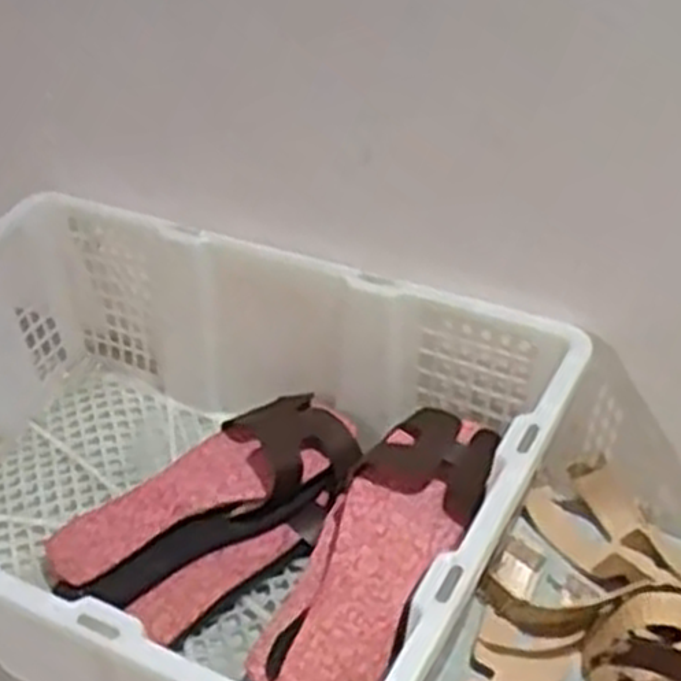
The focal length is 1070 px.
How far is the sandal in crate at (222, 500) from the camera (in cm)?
79.8
